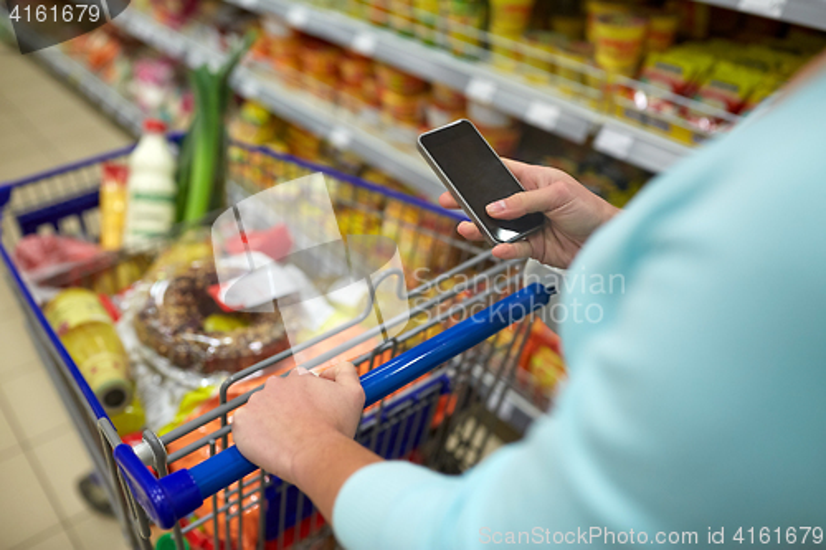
**Question:** Determine whether point (608,55) or the yellow packaged product near (93,346) is closer to the camera. Answer in a sentence.
**Answer:** Measured from the camera, the closer of point (608,55) and the yellow packaged product near (93,346) is the yellow packaged product near (93,346).

**Question:** i need the depth for the blue plastic cart handle grip
Answer in a sentence.
**Answer:** Seen from the camera, the blue plastic cart handle grip lies at a depth of 0.72 meters.

**Question:** How far is point (689,12) from me, looking through this camera? Tell me briefly.
**Answer:** The z-distance from the camera to point (689,12) is 1.44 meters.

**Question:** I'm checking: the plastic packaged food near (200,326) further than 0.7 meters from the camera? Return a boolean.
**Answer:** true

**Question:** What's the depth of the white milk bottle in this frame? Answer in a sentence.
**Answer:** The camera depth at the white milk bottle is 1.38 meters.

